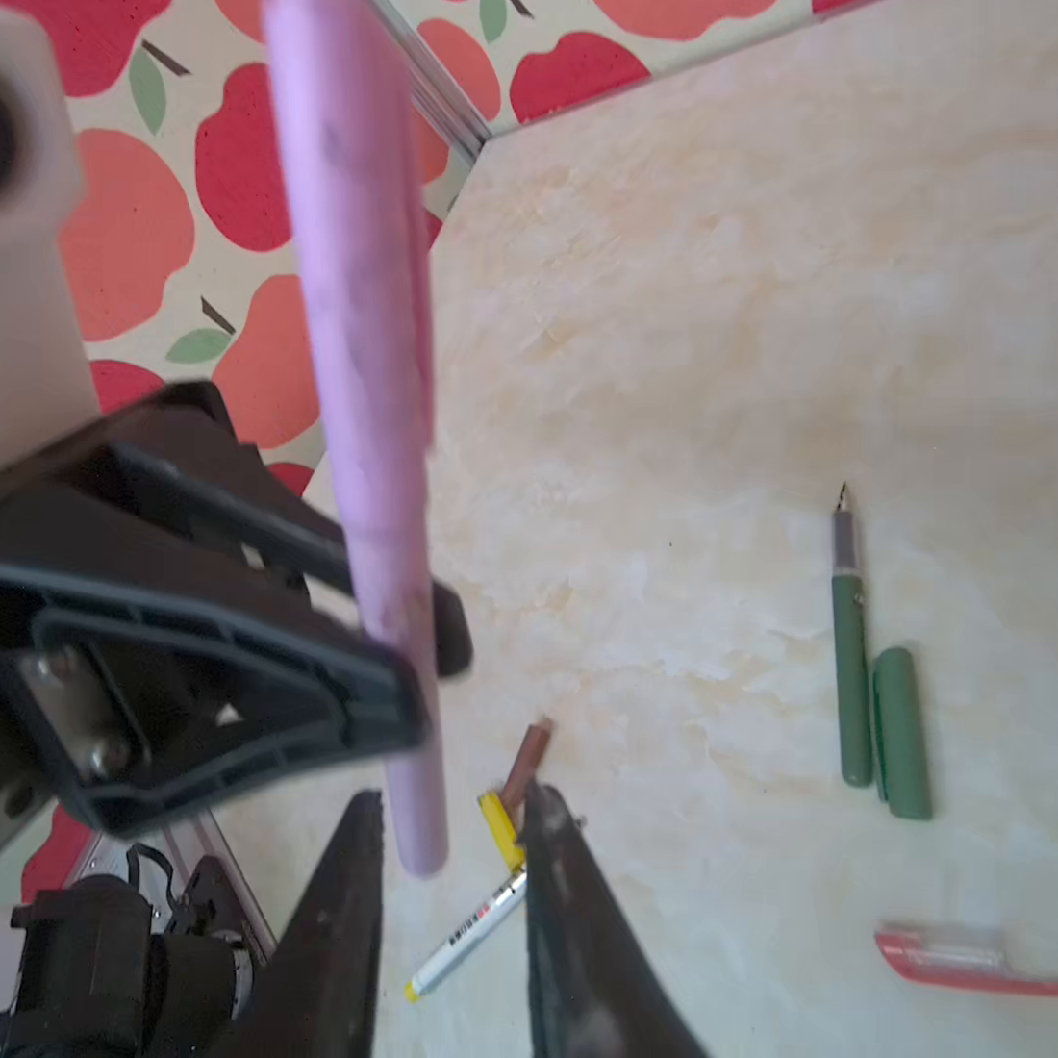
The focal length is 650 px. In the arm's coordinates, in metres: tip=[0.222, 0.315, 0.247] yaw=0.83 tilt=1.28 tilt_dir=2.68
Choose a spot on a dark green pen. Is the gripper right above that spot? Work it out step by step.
Dark green pen: pixel (853, 674)
Spot straight below the gripper: (889, 942)
Gap right in the image ~ 0.022 m, after correcting for the viewing angle (in raw pixels, the point is left of the landing spot)
Gap up in the image ~ 0.083 m
Image right, in the arm's axes = (cos(yaw), sin(yaw)) = (cos(0.83), sin(0.83)) = (0.675, 0.738)
Image up, in the arm's axes = (-sin(yaw), cos(yaw)) = (-0.738, 0.675)
Move = gap right * image right + gap up * image up = 0.022 * (0.675, 0.738) + 0.083 * (-0.738, 0.675) = (-0.046, 0.072) m
New position = tip + move = (0.222, 0.315) + (-0.046, 0.072) = (0.176, 0.387) m
Length of the move = sqrt((-0.046)**2 + 0.072**2) = 0.085 m
Lined up (within 0.02 m)? 0.085 >= 0.02, so no
